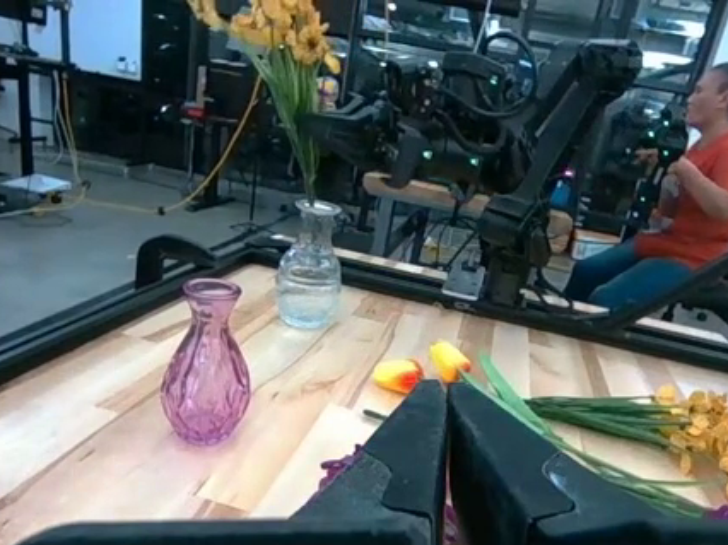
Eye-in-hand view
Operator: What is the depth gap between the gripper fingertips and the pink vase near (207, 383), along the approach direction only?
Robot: 23.4 cm
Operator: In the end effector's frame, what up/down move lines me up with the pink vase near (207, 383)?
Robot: 11.5 cm down
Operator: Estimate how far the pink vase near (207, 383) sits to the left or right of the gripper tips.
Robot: 13.5 cm left
